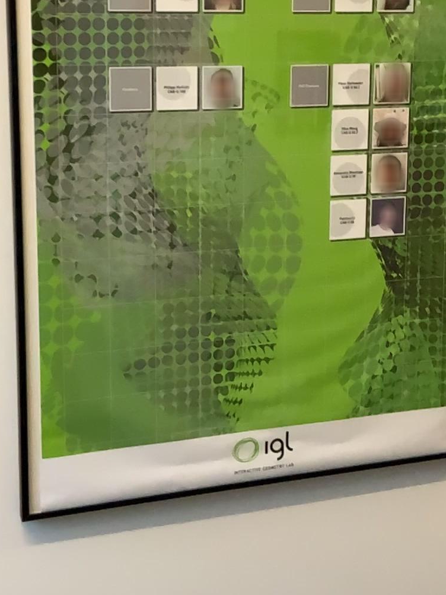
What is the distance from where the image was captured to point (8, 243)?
1.60 metres

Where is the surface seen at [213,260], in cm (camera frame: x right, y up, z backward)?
(-2, 7, -172)

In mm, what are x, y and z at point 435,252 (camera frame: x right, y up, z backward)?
(418, 91, -1896)

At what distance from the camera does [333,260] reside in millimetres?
1808

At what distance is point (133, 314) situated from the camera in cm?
170

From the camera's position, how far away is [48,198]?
1594 mm

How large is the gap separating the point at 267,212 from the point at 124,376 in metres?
0.39

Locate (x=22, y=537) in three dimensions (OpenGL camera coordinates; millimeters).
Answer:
(-362, -427, -1756)

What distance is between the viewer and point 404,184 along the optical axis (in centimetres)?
183

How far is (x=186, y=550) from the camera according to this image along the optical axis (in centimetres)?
189

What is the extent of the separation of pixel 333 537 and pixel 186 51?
102 cm

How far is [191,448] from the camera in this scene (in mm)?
1803

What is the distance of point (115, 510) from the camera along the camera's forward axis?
180 cm

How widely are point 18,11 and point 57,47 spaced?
9 centimetres

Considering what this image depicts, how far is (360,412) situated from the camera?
1912 mm
